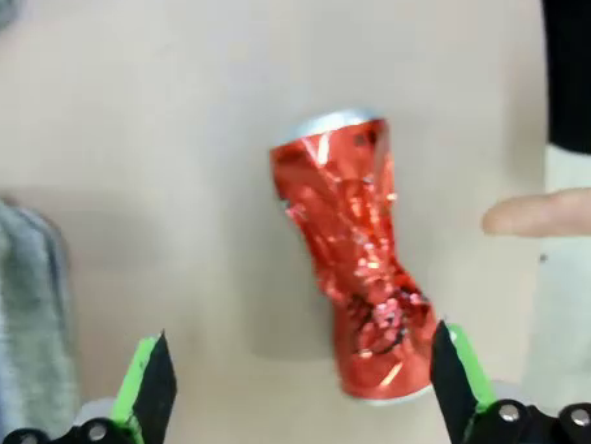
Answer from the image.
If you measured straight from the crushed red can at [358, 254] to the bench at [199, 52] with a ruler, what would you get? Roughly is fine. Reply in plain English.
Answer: I'd say 5 in.
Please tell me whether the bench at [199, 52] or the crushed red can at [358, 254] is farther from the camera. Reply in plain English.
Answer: The bench sits farther back.
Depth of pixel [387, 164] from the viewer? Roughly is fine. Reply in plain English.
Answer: 7 in.
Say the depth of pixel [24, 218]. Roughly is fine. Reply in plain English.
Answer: Around 7 in.
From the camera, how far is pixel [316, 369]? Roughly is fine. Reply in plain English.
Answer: Roughly 9 in.
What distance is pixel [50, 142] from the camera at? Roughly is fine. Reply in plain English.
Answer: Around 8 in.
